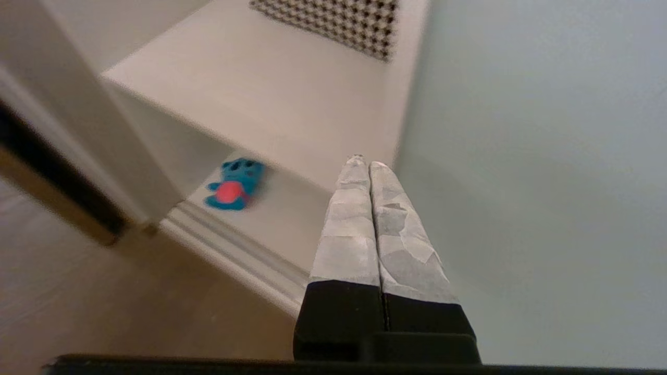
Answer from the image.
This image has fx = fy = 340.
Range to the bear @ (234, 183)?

around 968 mm

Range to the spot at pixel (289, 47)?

around 710 mm

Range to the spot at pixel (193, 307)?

around 929 mm

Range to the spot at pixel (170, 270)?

around 992 mm

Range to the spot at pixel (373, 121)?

around 583 mm

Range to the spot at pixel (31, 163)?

around 733 mm

